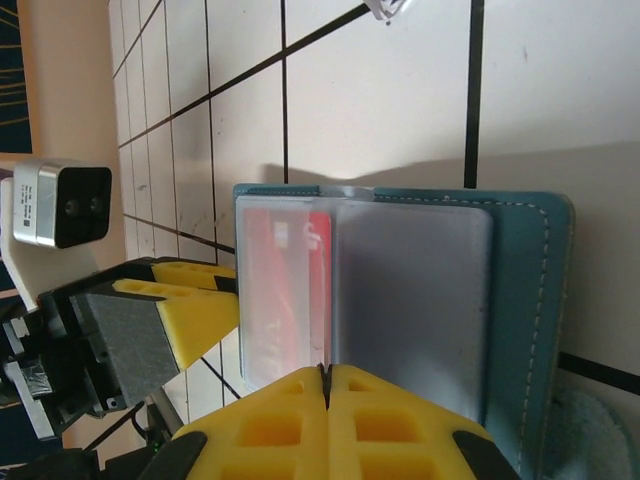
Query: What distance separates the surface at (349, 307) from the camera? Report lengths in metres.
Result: Maybe 0.130m.
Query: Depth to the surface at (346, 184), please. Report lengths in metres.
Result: I'd say 0.150m.
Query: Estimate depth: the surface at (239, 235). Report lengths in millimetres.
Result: I'd say 185mm.
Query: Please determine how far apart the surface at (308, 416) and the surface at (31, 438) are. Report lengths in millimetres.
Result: Estimated: 784mm.
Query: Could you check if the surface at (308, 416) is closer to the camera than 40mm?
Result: No
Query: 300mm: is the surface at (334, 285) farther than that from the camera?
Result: No
